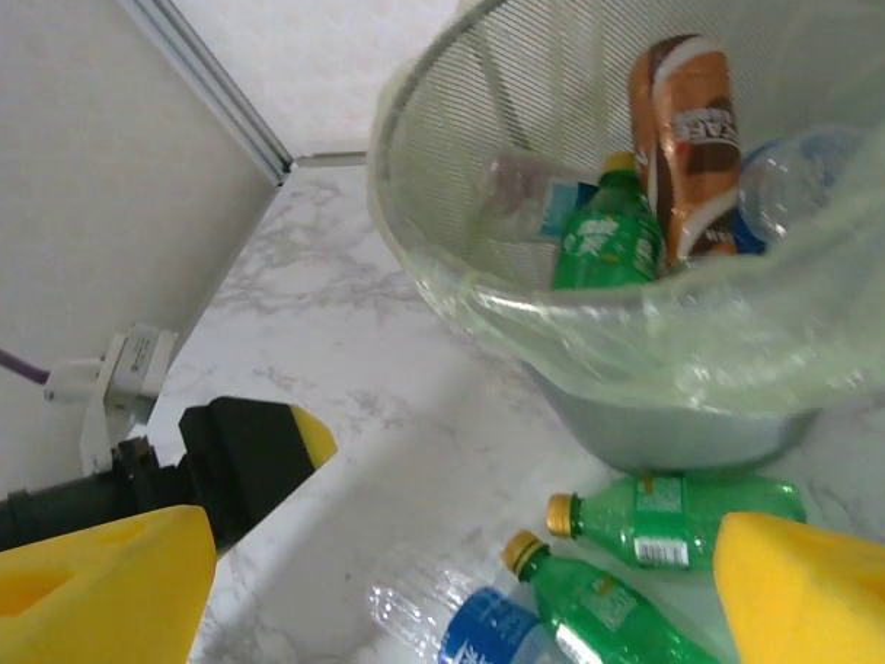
To grab the green bottle near <657, 522>, should the gripper move toward the right or left side of the image?
1) left
2) right
Answer: 2
If this photo were flipped upside down, would the brown-orange Nescafe bottle near <686, 143> appear above the green bottle near <657, 522>?
1) no
2) yes
Answer: 1
